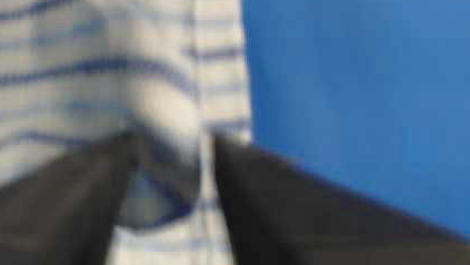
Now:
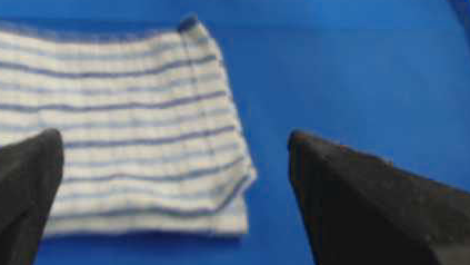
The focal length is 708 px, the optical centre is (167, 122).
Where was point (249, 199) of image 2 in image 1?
hidden
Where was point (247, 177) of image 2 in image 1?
hidden
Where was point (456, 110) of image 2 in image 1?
out of view
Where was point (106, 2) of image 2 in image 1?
out of view
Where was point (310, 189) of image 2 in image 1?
on the gripper
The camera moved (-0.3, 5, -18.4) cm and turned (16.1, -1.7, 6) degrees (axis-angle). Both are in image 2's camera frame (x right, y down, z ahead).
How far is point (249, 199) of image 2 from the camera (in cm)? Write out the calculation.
Same point in image 1: hidden, so can't triangulate
Depth by eye ≈ 40.4 cm
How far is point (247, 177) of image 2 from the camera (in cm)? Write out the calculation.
Same point in image 1: hidden, so can't triangulate
Depth by eye ≈ 38.5 cm
